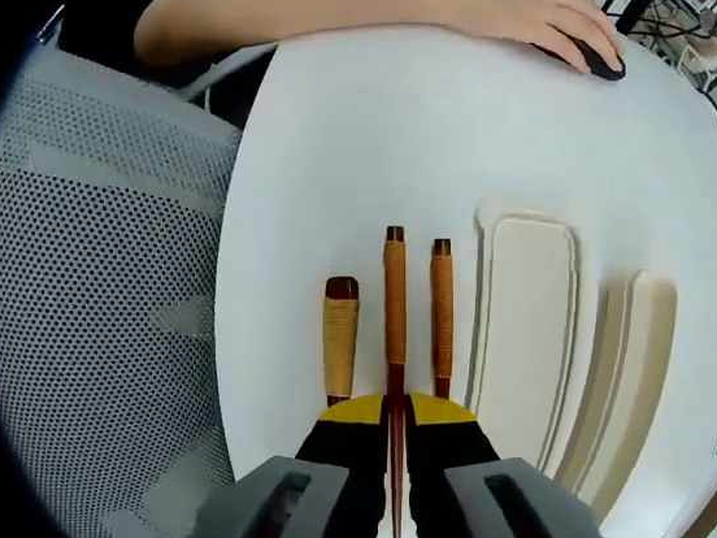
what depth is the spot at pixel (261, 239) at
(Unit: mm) 137 mm.
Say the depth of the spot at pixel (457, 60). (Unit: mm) 131 mm.
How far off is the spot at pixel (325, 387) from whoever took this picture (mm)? 125 mm.
